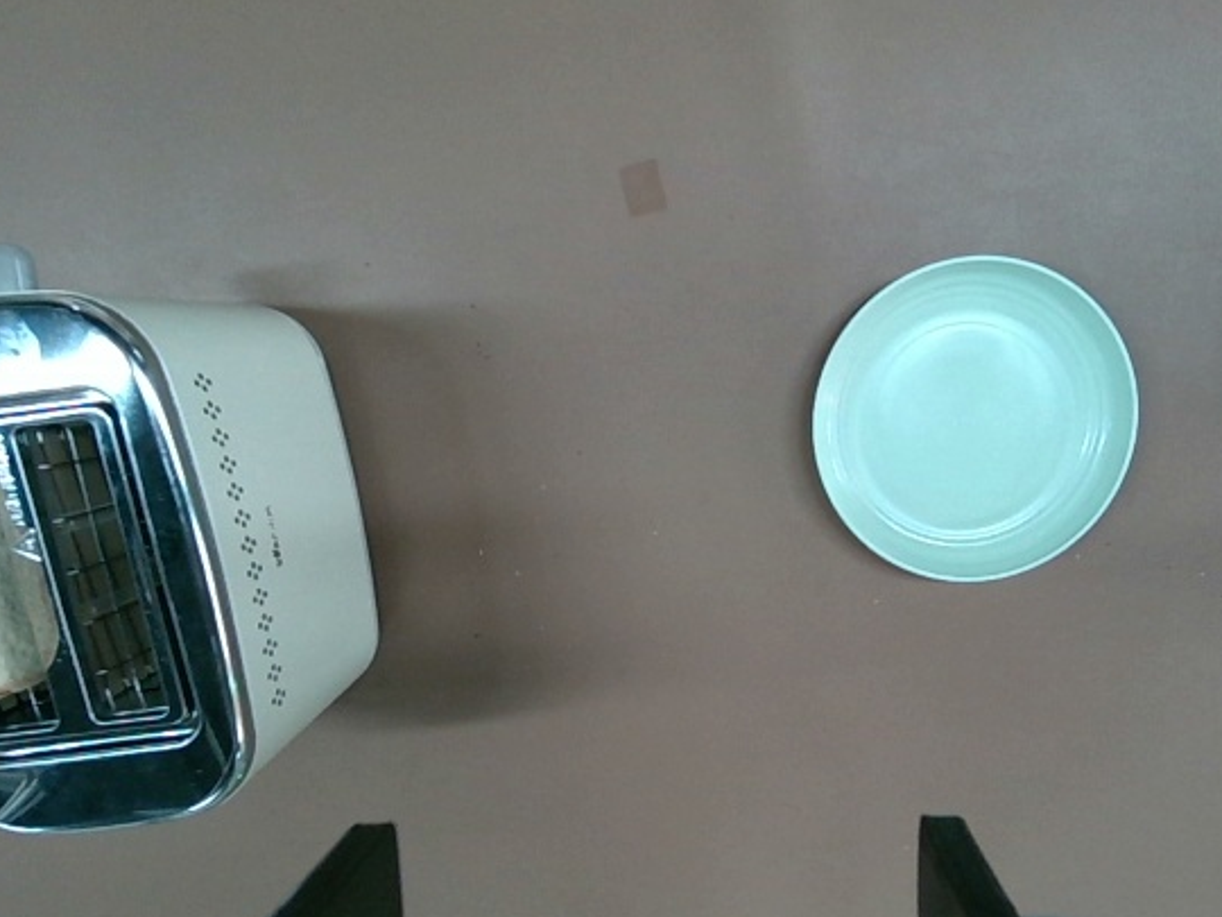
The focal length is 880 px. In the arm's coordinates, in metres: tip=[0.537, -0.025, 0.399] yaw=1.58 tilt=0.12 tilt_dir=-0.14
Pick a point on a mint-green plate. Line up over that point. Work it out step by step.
Mint-green plate: pixel (976, 406)
Where the gripper would land: (714, 476)
Gap right in the image ≈ 0.165 m
Gap up in the image ≈ 0.041 m
Image right, in the arm's axes = (cos(yaw), sin(yaw)) = (cos(1.58), sin(1.58)) = (-0.009, 1.000)
Image up, in the arm's axes = (-sin(yaw), cos(yaw)) = (-1.000, -0.009)
Move = gap right × image right + gap up × image up = 0.165 × (-0.009, 1.000) + 0.041 × (-1.000, -0.009) = (-0.042, 0.165) m
Target = tip + move = (0.537, -0.025) + (-0.042, 0.165) = (0.495, 0.140) m
Distance to move = √((-0.042)² + 0.165²) = 0.170 m
Lined up before the move (within 0.02 m)? 0.170 ≥ 0.02, so no
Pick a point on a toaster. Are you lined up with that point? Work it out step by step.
Toaster: pixel (182, 589)
Where the gripper would land: (714, 476)
Gap right in the image ≈ -0.237 m
Gap up in the image ≈ -0.017 m
Image right, in the arm's axes = (cos(yaw), sin(yaw)) = (cos(1.58), sin(1.58)) = (-0.009, 1.000)
Image up, in the arm's axes = (-sin(yaw), cos(yaw)) = (-1.000, -0.009)
Move = gap right × image right + gap up × image up = -0.237 × (-0.009, 1.000) + (-0.017) × (-1.000, -0.009) = (0.019, -0.237) m
Target = tip + move = (0.537, -0.025) + (0.019, -0.237) = (0.556, -0.262) m
Distance to move = √(0.019² + (-0.237)²) = 0.238 m
Lined up (within 0.02 m)? 0.238 ≥ 0.02, so no
